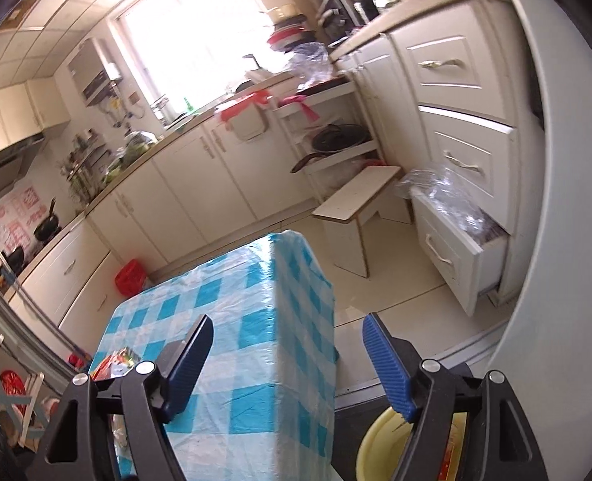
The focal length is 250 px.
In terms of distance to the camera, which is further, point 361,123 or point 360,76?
point 361,123

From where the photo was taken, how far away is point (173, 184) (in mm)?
1298

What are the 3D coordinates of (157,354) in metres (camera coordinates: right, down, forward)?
(-0.236, 0.192, 0.338)

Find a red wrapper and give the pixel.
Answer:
[446,466]

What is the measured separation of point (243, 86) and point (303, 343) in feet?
4.537

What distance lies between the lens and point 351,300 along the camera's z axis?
0.824 metres

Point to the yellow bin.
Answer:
[372,460]

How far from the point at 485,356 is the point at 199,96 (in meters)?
2.122

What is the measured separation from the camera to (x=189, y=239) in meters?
1.503

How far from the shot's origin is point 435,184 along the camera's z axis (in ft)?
1.772

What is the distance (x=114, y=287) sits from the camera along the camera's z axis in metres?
1.385

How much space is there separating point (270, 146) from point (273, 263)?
38.39 inches

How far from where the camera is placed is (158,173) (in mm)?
1248

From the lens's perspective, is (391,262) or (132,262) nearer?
(391,262)

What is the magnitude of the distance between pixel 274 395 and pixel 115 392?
195 mm

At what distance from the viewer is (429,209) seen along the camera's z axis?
1.862 ft

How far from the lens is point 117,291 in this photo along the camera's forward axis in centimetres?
139.7

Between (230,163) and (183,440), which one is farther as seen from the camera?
(230,163)

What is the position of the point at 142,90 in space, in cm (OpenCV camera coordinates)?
(-117.3, -119.6, 137.9)
